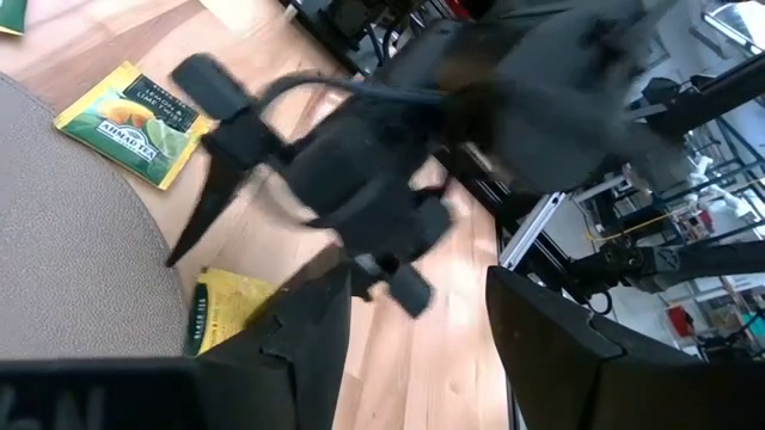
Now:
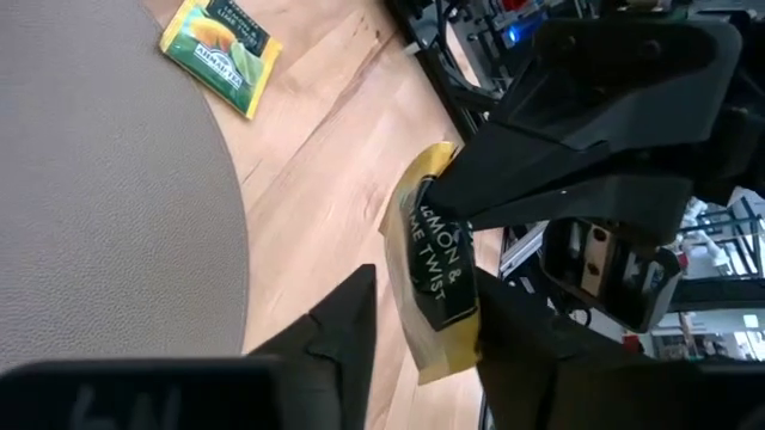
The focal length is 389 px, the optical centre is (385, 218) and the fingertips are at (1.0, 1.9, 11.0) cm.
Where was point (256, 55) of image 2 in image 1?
[180, 131]
